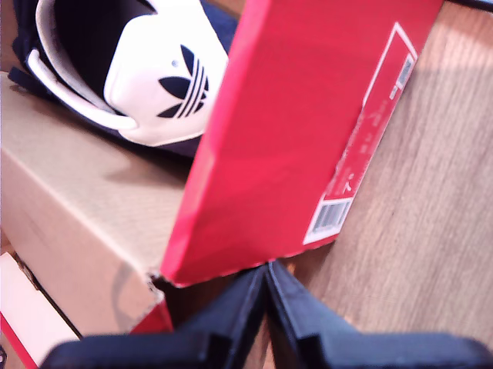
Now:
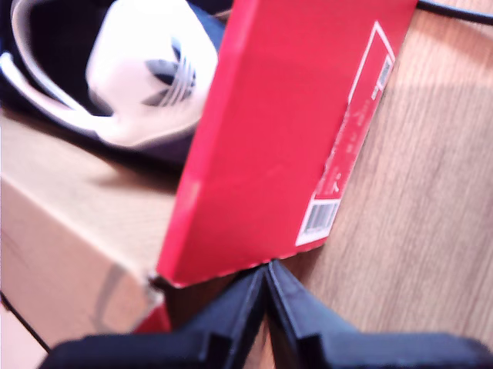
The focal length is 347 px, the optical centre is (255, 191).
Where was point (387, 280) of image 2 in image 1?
[424, 268]
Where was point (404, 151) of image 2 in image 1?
[449, 134]
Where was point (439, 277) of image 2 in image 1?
[480, 267]
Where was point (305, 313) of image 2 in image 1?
on the gripper
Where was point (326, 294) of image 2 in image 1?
[358, 280]
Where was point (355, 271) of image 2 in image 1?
[390, 259]
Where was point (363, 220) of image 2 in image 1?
[401, 206]
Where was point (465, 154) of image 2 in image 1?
out of view
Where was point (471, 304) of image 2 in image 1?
out of view
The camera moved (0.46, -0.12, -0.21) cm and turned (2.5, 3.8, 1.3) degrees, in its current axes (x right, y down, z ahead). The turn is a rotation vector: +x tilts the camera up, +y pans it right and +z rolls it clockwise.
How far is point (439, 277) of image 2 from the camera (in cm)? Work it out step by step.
In image 1: (480, 267)
Lens distortion: small
Corrected for the turn = (480, 267) rotated by (-2.5, -3.8, -1.3) degrees = (452, 275)
Disparity in x = 452 - 439 = 13 px
Pixels from centre = 452 - 255 = 197 px
Depth = (focal length * move right - pixels from centre * move ahead) / disparity = (347 * 0.46 - 197 * (-0.21)) / 13 = (159.62 - (-41.37)) / 13 = 200.99 / 13 = 15.5 cm
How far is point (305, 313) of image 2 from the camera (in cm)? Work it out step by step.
In image 1: it moves with the camera, so can't triangulate
Depth by eye ≈ 8.7 cm
